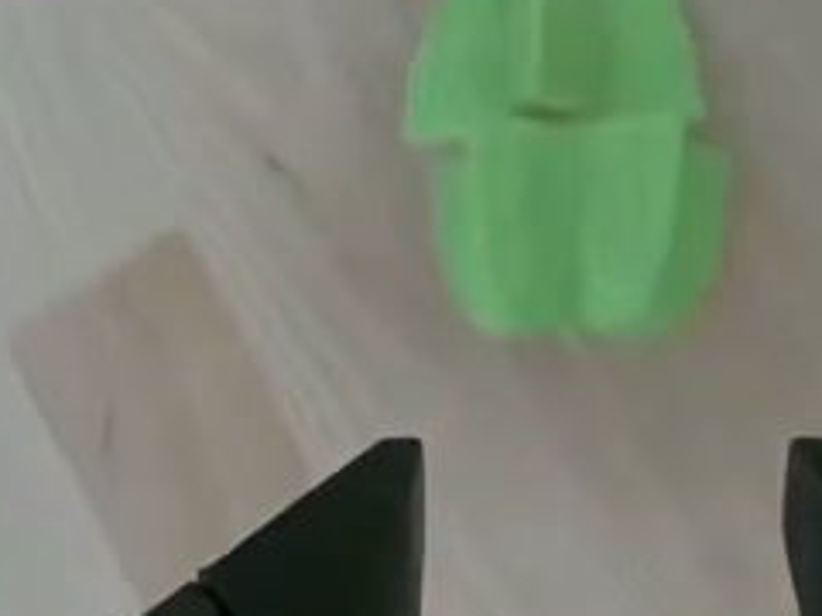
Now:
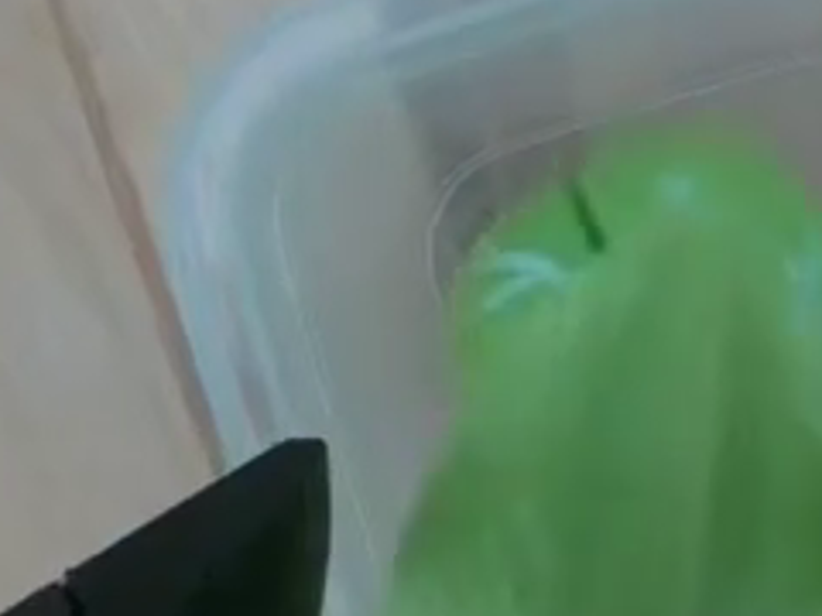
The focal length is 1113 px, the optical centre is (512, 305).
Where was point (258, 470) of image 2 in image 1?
on the gripper
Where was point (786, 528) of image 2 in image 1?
out of view
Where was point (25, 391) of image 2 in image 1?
out of view
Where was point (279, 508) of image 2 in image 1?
on the gripper
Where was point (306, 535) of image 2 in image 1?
on the gripper
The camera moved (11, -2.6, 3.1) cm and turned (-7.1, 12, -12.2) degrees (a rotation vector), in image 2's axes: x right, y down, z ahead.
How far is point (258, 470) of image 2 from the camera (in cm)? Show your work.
Match in image 1: it moves with the camera, so can't triangulate
Depth by eye ~ 9.7 cm
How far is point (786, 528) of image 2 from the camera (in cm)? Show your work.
Match in image 1: out of view, so can't triangulate
Depth by eye ~ 10.9 cm
